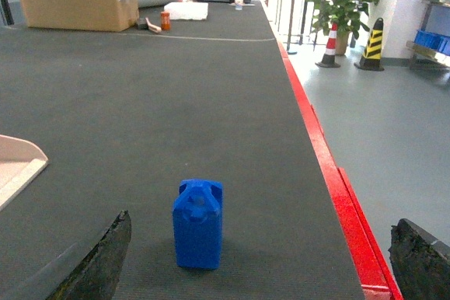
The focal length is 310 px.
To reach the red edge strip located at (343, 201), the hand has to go right.
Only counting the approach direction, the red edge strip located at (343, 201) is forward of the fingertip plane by 10 in.
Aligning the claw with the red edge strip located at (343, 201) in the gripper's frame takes 6 in right and 9 in down.
